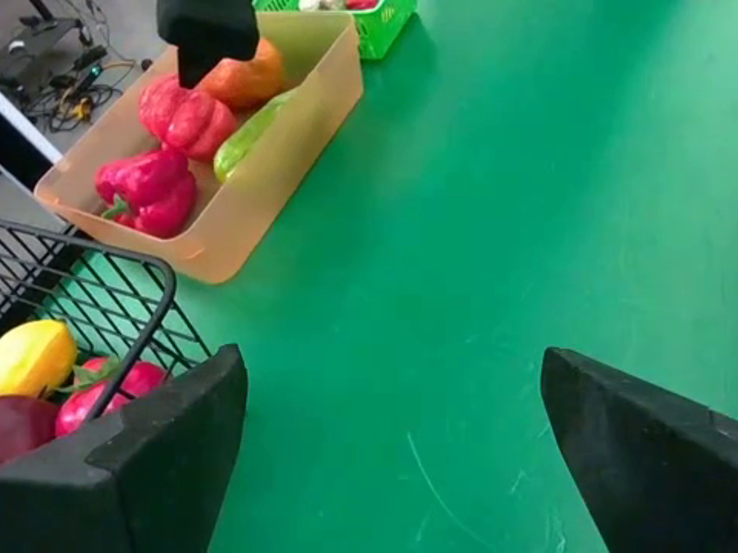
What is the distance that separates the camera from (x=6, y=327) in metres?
0.40

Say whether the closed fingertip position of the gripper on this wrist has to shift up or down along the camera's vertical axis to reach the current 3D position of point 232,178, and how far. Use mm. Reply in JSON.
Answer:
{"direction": "up", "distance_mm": 87}

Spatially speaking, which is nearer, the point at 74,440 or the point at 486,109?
the point at 74,440

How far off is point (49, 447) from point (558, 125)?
15.27 inches

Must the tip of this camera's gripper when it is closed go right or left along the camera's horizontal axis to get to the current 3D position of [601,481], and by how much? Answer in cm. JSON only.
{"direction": "right", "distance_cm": 3.4}

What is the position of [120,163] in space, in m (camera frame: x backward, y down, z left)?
(-0.385, -0.089, 0.196)

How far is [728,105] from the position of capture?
1.138 feet

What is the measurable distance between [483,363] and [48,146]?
1.76 meters

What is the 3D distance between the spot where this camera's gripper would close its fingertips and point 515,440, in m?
0.18

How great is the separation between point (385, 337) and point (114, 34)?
10.618 feet

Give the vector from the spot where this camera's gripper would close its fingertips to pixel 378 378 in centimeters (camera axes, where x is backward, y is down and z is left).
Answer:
(-19.0, 4.1, 0.1)

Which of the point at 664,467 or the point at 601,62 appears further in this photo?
the point at 601,62

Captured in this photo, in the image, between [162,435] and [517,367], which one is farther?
[517,367]

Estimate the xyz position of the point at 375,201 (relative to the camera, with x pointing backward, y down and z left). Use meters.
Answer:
(-0.382, -0.057, -0.005)

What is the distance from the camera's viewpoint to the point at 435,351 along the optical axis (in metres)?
0.30

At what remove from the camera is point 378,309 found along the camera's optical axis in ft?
1.07

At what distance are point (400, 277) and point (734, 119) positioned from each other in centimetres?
24.7

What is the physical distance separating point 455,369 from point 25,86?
324.5 centimetres

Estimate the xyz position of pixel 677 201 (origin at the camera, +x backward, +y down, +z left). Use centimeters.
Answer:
(-31.5, -4.6, -19.2)

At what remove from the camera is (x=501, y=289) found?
12.30 inches

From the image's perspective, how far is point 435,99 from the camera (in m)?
0.43

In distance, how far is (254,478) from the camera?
0.28 metres

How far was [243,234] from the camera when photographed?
1.206 feet

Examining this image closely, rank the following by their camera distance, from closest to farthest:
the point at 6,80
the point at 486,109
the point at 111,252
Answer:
the point at 111,252, the point at 486,109, the point at 6,80

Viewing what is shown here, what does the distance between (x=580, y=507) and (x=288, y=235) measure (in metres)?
0.26

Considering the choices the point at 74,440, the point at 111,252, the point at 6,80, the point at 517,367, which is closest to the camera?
the point at 74,440

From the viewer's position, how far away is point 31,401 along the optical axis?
29.4cm
